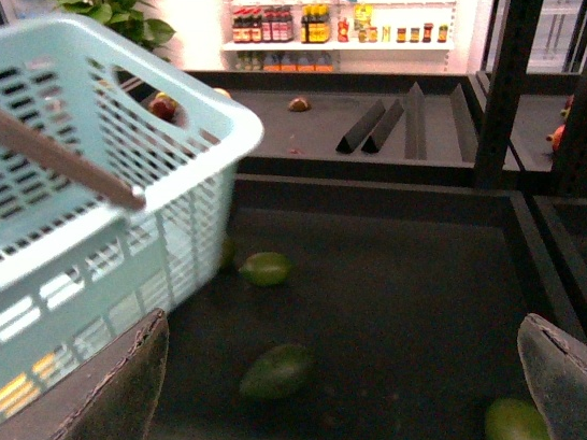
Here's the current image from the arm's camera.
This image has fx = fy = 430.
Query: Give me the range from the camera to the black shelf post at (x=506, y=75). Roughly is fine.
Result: ~71 cm.
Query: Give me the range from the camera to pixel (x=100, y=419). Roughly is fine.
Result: ~7 cm.
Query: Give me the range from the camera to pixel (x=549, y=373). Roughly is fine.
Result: ~9 cm.
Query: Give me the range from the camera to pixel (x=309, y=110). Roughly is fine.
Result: ~143 cm.
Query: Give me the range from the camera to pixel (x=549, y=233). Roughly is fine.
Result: ~69 cm.
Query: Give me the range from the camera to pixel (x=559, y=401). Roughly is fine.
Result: ~8 cm.
